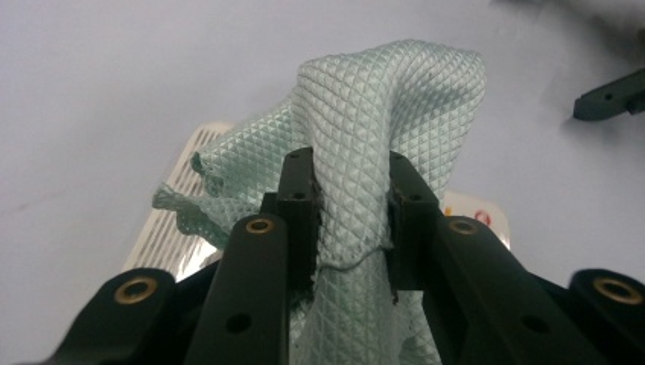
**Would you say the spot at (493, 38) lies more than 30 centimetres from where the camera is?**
no

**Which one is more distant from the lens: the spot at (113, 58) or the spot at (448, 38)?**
the spot at (448, 38)

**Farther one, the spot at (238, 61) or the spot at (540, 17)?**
the spot at (540, 17)

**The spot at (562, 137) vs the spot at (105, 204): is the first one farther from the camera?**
yes

